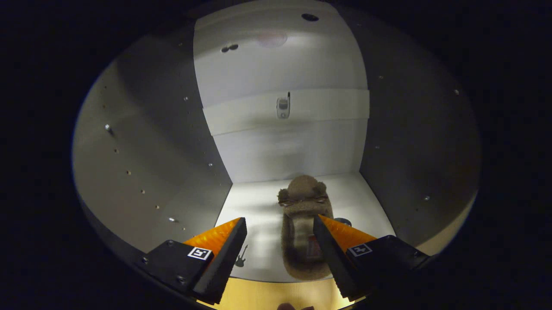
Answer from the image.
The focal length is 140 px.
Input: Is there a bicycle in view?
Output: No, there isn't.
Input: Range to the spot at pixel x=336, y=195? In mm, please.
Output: 278 mm
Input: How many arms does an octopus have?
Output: Eight
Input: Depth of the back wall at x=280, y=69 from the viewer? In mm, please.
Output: 204 mm
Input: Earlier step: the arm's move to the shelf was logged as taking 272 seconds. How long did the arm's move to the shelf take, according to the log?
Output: The move to the shelf took 272 seconds.
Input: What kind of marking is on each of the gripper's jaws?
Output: A small black-and-white square marker
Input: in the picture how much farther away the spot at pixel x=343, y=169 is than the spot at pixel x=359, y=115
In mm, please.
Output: 86 mm
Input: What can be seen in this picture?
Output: Black and orange gripper jaws, a brown object, a phone-shaped item, small dark items, white panels, dark side walls
